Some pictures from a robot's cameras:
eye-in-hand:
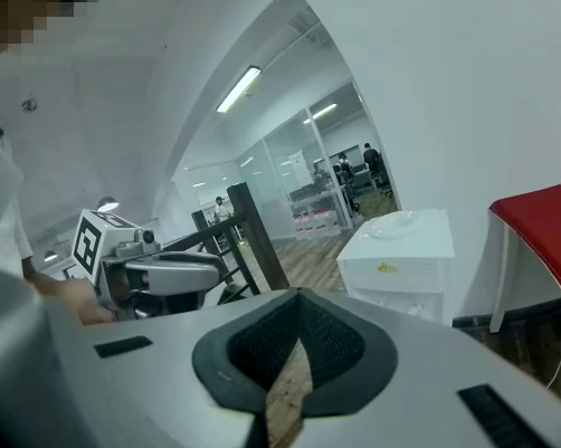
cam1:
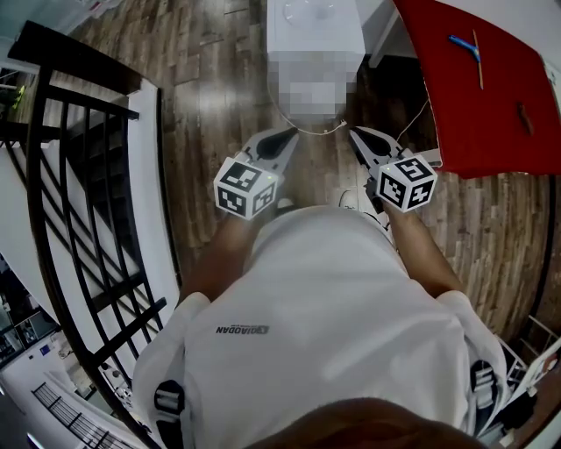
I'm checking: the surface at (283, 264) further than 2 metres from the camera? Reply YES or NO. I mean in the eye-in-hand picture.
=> YES.
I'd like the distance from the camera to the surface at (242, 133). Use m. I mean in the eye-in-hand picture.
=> It's roughly 3.59 metres from the lens.
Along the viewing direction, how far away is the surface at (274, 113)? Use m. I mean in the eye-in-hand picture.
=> Somewhere near 2.90 metres.
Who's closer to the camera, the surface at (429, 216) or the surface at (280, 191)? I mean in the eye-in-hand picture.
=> The surface at (429, 216) is the nearer one.
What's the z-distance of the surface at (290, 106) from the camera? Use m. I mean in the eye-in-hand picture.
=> It's 2.66 metres away.
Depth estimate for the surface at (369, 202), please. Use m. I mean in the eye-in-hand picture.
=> The surface at (369, 202) sits about 3.91 metres away.
